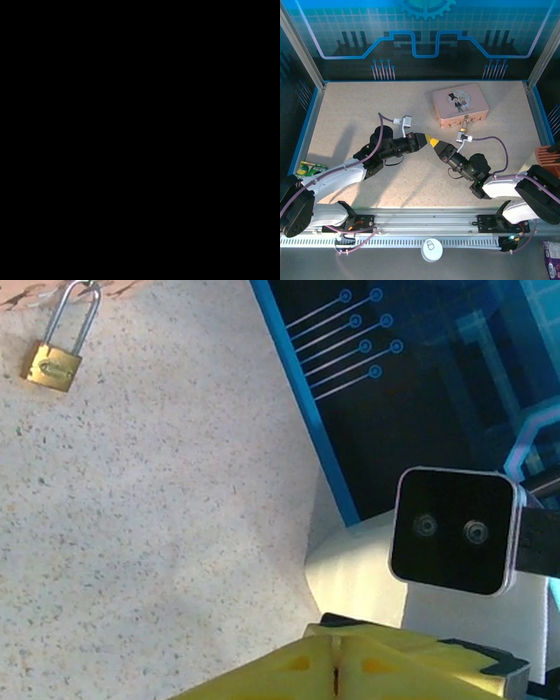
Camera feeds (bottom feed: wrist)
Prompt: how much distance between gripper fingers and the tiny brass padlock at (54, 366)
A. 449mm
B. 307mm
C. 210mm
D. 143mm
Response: B

